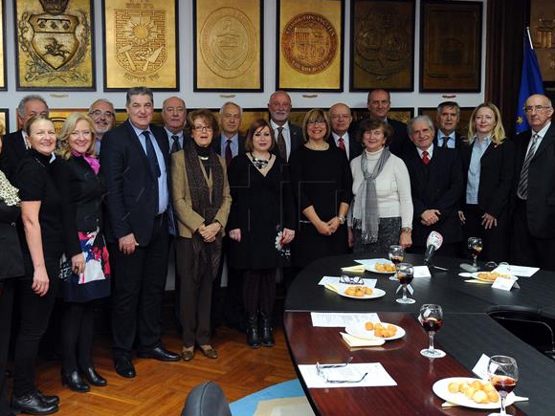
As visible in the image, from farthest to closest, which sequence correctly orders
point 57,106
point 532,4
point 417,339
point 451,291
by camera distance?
point 532,4
point 57,106
point 451,291
point 417,339

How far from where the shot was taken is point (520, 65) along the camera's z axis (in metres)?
5.85

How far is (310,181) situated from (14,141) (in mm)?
1984

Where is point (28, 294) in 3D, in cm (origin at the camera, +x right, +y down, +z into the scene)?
(-128, 44, 324)

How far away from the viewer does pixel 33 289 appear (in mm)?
3222

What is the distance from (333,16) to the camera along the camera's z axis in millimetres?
5475

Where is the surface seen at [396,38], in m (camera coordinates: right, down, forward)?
(1.04, -1.48, 5.62)

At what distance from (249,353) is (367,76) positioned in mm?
2654

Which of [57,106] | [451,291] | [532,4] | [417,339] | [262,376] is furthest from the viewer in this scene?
[532,4]

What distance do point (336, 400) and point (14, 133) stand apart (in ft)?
9.39

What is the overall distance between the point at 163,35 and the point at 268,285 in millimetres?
2194

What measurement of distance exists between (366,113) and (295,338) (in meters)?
3.59

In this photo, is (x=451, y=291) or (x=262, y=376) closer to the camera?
(x=451, y=291)

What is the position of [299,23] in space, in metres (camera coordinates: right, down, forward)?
(0.19, -1.56, 5.40)

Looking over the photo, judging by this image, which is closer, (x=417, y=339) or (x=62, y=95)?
(x=417, y=339)

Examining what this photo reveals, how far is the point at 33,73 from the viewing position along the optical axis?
482 cm

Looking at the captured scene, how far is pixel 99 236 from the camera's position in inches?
143

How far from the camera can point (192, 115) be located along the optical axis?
4257 millimetres

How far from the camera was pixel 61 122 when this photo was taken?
4.90 meters

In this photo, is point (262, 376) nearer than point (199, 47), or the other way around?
point (262, 376)

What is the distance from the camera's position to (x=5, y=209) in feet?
9.69

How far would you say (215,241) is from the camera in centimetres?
433

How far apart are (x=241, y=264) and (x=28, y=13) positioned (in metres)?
2.53
